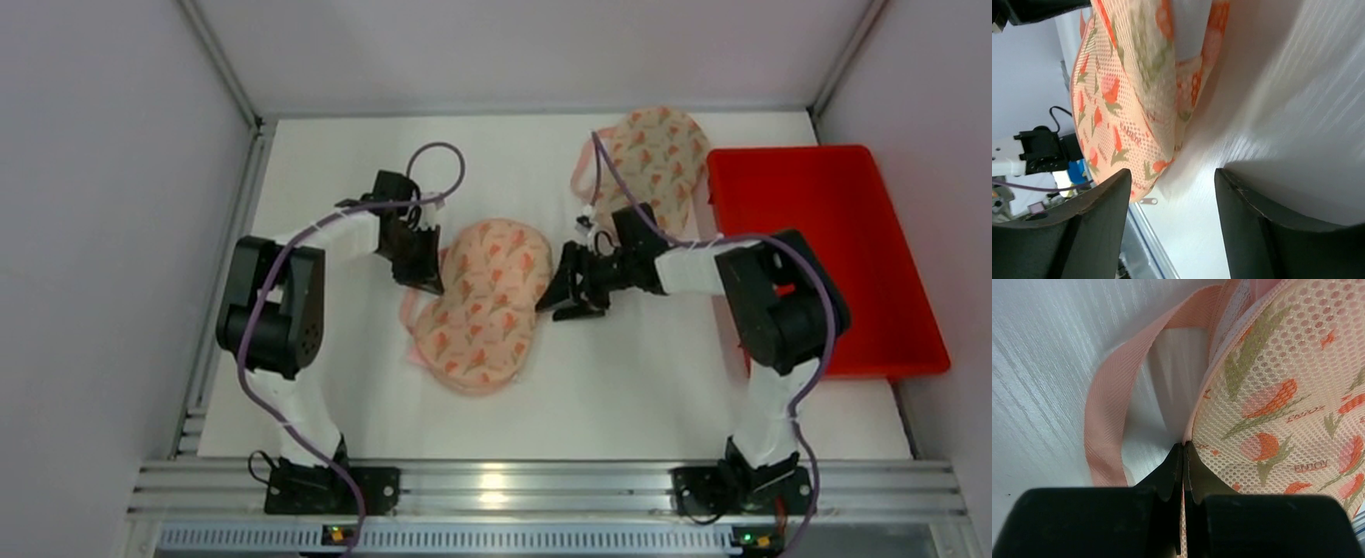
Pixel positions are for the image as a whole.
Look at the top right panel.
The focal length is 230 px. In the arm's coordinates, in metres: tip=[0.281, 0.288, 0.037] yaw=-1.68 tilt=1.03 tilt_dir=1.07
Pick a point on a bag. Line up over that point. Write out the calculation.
Bag: at (1127, 104)
Going straight down, the gripper lands at: (1203, 160)
Error right in the picture ≈ -0.041 m
Error up in the picture ≈ 0.036 m
Picture right, in the arm's axes = (cos(yaw), sin(yaw)) = (cos(-1.68), sin(-1.68)) = (-0.109, -0.994)
Picture up, in the arm's axes = (-sin(yaw), cos(yaw)) = (0.994, -0.109)
Move = error right × picture right + error up × picture up = -0.041 × (-0.109, -0.994) + 0.036 × (0.994, -0.109) = (0.040, 0.037) m
Goal = tip + move = (0.281, 0.288) + (0.040, 0.037) = (0.321, 0.325) m
Distance to move = √(0.040² + 0.037²) = 0.054 m
Lined up already (within 0.02 m)? 0.054 ≥ 0.02, so no
